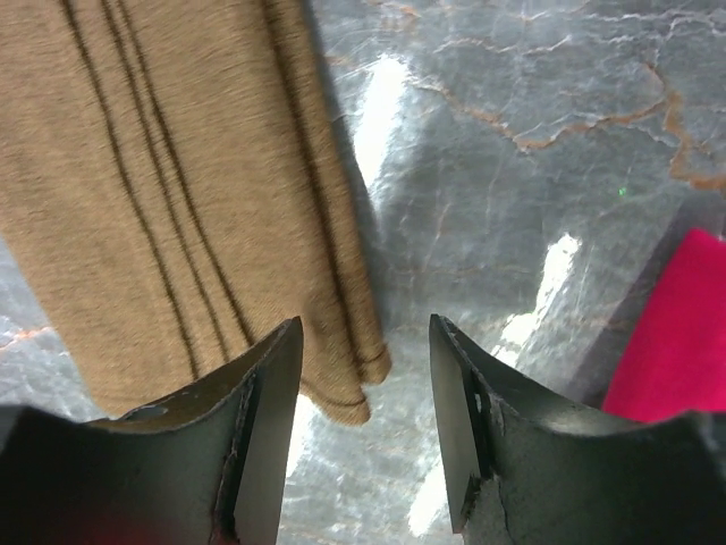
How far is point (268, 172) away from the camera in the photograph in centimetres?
13.8

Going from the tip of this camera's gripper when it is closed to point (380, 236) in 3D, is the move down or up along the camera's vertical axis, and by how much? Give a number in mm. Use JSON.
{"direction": "up", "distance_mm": 32}

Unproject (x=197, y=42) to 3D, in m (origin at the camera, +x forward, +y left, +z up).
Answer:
(0.131, 0.051, 0.069)

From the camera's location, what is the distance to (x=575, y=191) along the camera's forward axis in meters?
0.132

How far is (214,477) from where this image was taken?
0.218 ft

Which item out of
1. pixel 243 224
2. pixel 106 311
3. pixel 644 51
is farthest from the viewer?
pixel 106 311

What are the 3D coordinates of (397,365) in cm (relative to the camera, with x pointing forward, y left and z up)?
(17.5, -1.1, -3.5)

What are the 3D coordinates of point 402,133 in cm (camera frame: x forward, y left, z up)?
(13.8, -1.0, 4.4)

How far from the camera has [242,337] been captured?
177 millimetres

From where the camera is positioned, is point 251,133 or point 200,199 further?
point 200,199

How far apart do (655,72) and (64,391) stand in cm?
29.8

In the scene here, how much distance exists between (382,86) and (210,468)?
11.3 cm

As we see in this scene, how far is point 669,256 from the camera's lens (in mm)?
132

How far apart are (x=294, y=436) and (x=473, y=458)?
138 millimetres

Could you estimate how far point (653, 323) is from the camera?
12.8cm

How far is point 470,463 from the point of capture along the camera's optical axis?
0.090 m

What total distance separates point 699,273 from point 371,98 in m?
0.105

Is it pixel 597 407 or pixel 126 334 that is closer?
pixel 597 407

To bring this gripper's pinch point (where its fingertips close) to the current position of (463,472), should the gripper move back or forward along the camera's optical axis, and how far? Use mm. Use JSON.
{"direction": "back", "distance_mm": 52}

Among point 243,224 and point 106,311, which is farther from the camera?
point 106,311

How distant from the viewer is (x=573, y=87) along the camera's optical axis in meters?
0.121

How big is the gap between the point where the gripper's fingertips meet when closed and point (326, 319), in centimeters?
1.5

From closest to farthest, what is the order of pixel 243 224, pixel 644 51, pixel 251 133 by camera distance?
pixel 644 51 → pixel 251 133 → pixel 243 224

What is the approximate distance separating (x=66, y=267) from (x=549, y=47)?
0.195m

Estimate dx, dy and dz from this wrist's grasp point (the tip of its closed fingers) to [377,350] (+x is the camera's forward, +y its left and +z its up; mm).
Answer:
(15, -5, -9)

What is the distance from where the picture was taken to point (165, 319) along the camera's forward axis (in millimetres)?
182

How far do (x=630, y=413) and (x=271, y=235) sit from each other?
12.4 cm
